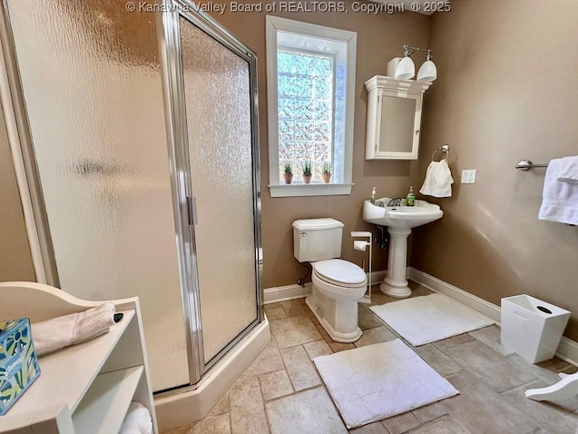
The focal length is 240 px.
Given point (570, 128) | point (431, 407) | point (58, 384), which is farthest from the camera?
point (570, 128)

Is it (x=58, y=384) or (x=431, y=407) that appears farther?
(x=431, y=407)

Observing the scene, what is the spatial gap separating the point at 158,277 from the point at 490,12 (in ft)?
8.94

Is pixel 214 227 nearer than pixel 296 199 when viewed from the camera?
Yes

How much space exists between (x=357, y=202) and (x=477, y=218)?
935mm

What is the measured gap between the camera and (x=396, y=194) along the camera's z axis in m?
2.38

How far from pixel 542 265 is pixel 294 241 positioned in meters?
1.67

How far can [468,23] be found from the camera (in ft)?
6.16

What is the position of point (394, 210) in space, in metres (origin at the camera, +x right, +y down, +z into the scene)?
(0.94, -0.06, 2.15)

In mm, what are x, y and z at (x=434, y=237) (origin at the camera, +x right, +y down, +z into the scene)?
(1391, 196, 2319)

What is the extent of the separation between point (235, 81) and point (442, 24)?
78.9 inches

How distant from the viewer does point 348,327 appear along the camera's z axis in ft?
5.38

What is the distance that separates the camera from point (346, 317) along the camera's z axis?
163cm

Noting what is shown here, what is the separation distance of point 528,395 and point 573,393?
18 centimetres

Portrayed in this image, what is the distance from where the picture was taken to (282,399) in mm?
1217

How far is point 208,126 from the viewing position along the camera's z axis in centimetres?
115

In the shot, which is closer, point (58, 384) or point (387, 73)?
point (58, 384)

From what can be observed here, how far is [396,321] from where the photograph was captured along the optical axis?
72.1 inches

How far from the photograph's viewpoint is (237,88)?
136 cm

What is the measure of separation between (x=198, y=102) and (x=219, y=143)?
21cm

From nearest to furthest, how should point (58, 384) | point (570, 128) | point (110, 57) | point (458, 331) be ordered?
point (58, 384)
point (110, 57)
point (570, 128)
point (458, 331)

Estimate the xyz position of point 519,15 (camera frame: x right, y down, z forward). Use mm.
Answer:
(1497, -1305, 1574)

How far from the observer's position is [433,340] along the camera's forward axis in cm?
163
